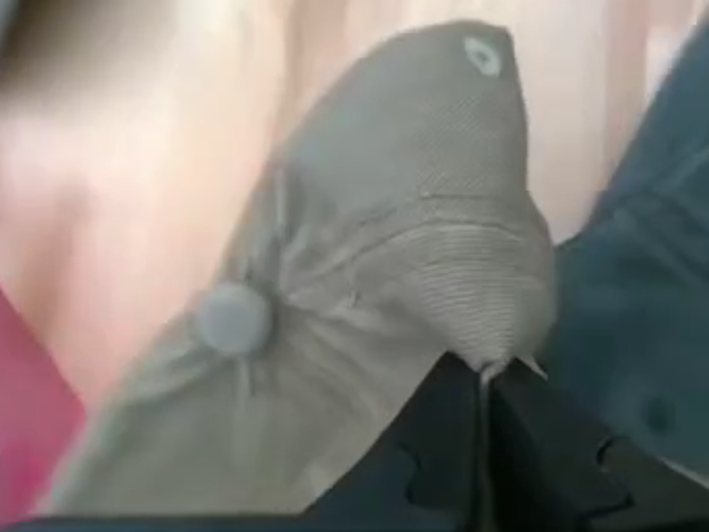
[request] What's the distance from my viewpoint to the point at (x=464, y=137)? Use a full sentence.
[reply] The camera sees the point at (x=464, y=137) at a depth of 0.133 m.
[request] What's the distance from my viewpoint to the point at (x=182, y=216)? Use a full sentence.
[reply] The camera sees the point at (x=182, y=216) at a depth of 0.271 m.
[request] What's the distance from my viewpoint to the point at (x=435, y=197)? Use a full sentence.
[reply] The camera sees the point at (x=435, y=197) at a depth of 0.127 m.
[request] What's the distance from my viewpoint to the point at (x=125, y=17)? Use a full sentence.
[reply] The camera sees the point at (x=125, y=17) at a depth of 0.307 m.
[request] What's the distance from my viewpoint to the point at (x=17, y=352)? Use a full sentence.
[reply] The camera sees the point at (x=17, y=352) at a depth of 0.244 m.
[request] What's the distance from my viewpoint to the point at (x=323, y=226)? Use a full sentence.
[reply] The camera sees the point at (x=323, y=226) at a depth of 0.140 m.
